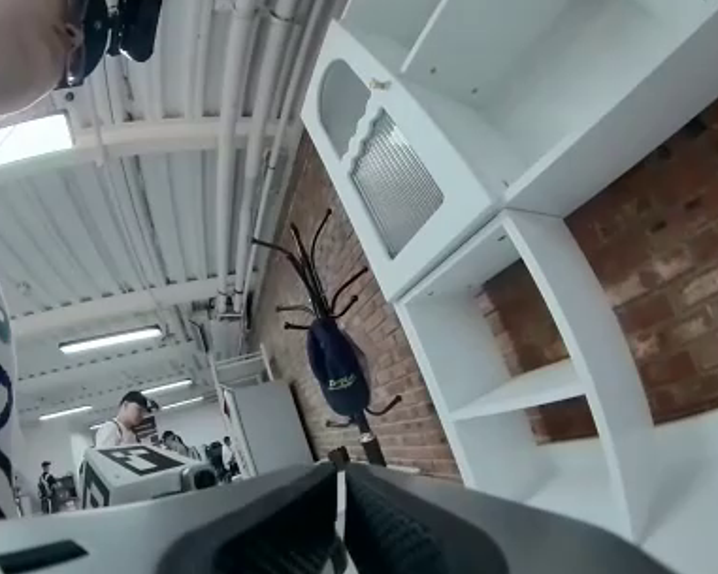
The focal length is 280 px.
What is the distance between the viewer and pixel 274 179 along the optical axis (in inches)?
70.53

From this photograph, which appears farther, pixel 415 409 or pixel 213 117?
pixel 213 117

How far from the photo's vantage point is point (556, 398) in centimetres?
32.4

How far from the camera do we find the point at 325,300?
0.909 metres

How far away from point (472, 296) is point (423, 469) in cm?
81.5

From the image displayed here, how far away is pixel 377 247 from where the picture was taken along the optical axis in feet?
1.951

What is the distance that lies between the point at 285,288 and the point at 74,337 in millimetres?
2937

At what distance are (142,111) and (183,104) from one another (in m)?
0.253

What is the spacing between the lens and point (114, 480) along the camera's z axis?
117mm

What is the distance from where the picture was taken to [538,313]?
24.29 inches

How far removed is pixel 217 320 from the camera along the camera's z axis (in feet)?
11.201

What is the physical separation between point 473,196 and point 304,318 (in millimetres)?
1676

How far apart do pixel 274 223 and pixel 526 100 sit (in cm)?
195.1

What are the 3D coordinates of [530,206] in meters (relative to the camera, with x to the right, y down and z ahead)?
(0.253, -0.124, 0.389)

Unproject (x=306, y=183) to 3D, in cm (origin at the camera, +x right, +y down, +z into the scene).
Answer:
(-30.1, -60.9, 161.7)

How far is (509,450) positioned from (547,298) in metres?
0.386

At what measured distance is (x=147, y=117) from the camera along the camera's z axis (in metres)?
1.353

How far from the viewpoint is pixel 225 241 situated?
2074 millimetres

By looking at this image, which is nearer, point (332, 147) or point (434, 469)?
point (332, 147)

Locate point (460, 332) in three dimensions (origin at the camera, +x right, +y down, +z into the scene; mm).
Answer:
(223, 96, 601)

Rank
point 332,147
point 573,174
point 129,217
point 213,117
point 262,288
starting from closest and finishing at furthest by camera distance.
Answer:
point 573,174
point 332,147
point 213,117
point 129,217
point 262,288

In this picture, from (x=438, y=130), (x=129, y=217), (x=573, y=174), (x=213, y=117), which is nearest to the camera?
(x=573, y=174)
